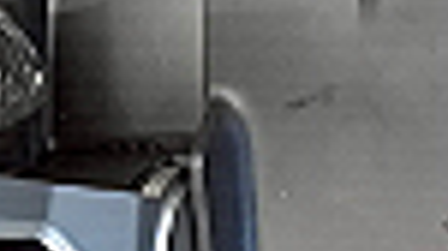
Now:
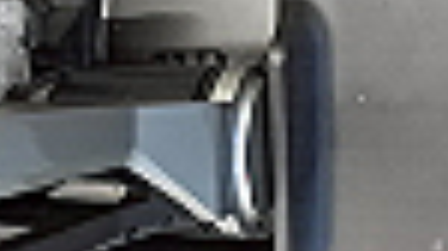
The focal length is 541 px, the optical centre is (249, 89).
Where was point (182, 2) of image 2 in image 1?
[122, 92]
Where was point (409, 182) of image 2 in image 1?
out of view
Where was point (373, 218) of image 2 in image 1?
out of view
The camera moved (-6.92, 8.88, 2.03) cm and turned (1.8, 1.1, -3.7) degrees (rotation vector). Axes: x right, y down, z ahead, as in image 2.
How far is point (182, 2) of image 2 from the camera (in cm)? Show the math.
Match in image 1: (122, 92)
Lens distortion: small
Without the rotation = (122, 92) rotated by (-1.8, -1.1, 3.7) degrees = (110, 100)
Shift in y = 100 - 2 = 98 px
Pixels from centre = 100 - 89 = 11 px
Depth = (focal length * move down - pixels from centre * move ahead) / shift = (541 * 8.88 - 11 * 2.03) / 98 = (4804.08 - 22.33) / 98 = 4781.75 / 98 = 48.8 cm
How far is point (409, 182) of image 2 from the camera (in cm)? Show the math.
Match in image 1: out of view, so can't triangulate
Depth by eye ≈ 37.8 cm
